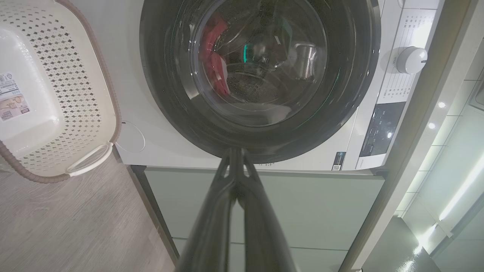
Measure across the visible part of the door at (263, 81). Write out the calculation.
Real size ≈ 50.8 cm
Edge pixels: (147, 81), (370, 81)
Size in pixels = 370 - 147 = 223 px
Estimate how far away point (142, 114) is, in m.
0.53
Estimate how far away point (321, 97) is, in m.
0.44
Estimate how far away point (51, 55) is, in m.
0.39
